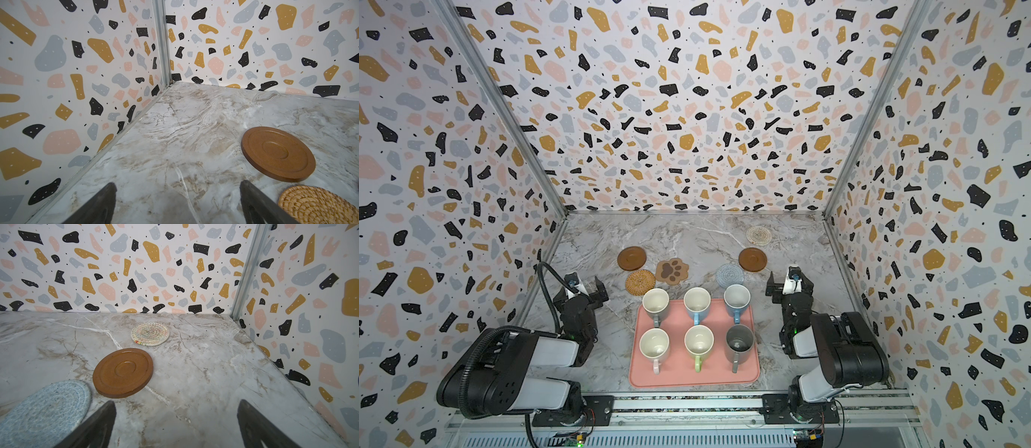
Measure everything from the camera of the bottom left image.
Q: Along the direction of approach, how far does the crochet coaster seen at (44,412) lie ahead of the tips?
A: 5.5 centimetres
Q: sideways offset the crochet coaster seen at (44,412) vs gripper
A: left 18.7 centimetres
